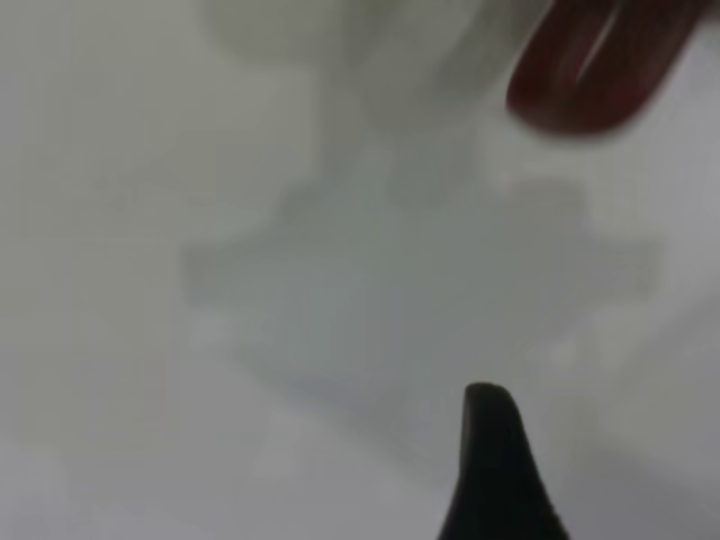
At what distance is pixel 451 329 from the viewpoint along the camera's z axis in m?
0.265

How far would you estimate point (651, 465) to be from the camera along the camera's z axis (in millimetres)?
285

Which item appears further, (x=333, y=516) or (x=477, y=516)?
(x=333, y=516)

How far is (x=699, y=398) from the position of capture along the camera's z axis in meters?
0.273

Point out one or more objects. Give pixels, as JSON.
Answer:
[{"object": "red cup", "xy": [596, 68]}]

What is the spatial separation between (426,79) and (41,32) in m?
0.129

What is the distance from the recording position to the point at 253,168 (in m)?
0.245

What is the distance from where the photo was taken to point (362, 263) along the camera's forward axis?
0.842 ft

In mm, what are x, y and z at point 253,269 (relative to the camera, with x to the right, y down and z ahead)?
(-43, -3, 259)

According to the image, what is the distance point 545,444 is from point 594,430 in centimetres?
2.0

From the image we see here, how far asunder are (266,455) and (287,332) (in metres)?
0.058

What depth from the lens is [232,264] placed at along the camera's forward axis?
0.847ft

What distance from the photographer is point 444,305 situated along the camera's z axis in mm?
262

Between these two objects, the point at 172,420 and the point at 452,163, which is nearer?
the point at 452,163

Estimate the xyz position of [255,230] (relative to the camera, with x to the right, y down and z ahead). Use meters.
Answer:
(-0.041, -0.018, 0.253)

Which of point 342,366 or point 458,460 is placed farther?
point 342,366

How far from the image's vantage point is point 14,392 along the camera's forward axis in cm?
28.1

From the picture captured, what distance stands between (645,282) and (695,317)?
0.025m
